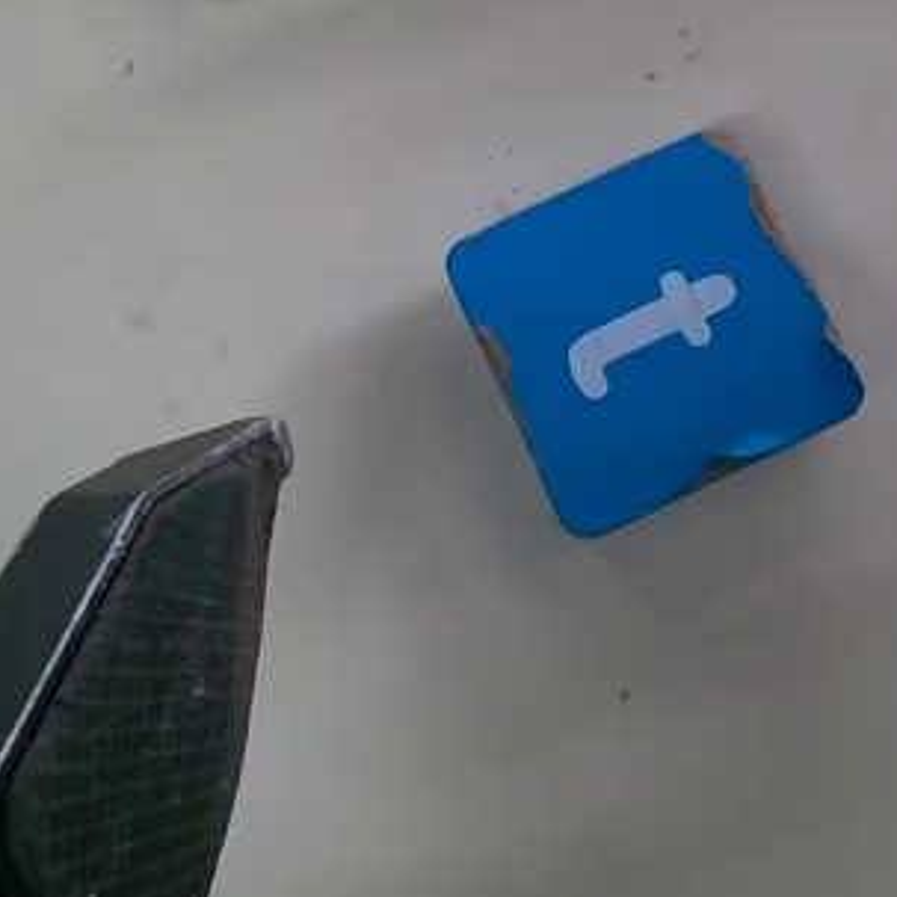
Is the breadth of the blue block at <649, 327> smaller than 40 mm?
Yes.
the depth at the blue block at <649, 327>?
0.106 m.
